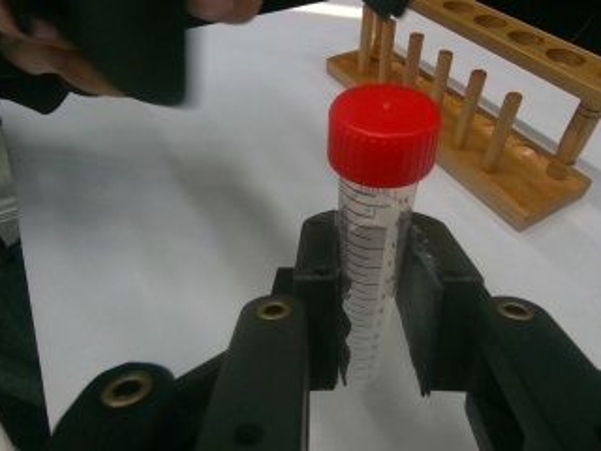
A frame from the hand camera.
> Judge whether the red-capped centrifuge tube near (374, 254) lies more than 5 inches away from the camera.
No.
> Determine whether the point at (263, 226) is positioned farther from the camera than the point at (239, 47).
No.
> how far is it the red-capped centrifuge tube near (374, 254) to the point at (4, 205)
I need it in inches. Roughly is fine.
About 55 inches.
> How far into the scene is the point at (4, 205), counting from the camera? I need it in inches. Roughly is fine.
About 47 inches.
